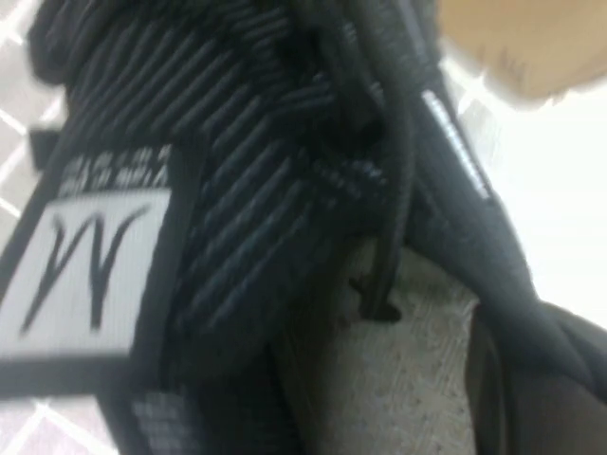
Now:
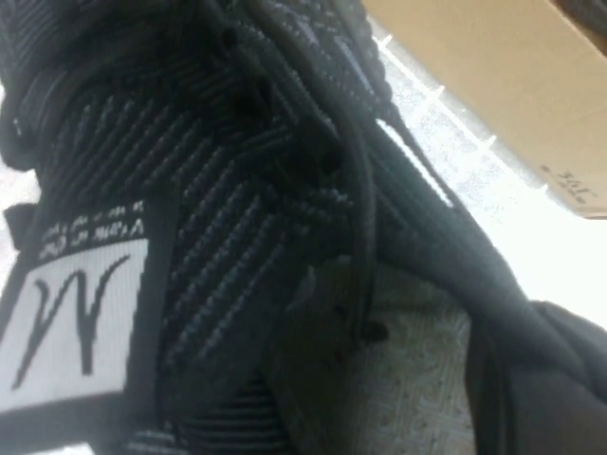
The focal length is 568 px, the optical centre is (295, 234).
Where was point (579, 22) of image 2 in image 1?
out of view
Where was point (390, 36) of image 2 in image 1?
out of view
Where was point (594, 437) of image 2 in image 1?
on the gripper
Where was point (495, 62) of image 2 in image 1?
out of view
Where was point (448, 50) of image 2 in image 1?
out of view
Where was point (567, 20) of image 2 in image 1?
out of view
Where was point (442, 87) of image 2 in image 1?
out of view
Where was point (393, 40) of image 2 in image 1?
out of view
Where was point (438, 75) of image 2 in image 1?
out of view
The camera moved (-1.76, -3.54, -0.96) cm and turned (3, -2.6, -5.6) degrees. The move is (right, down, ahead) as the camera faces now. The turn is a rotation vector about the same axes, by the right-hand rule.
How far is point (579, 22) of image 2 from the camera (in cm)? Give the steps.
Same point in image 1: out of view, so can't triangulate
Depth by eye ≈ 39.1 cm
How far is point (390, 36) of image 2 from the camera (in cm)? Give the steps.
Same point in image 1: out of view, so can't triangulate
Depth by eye ≈ 38.1 cm
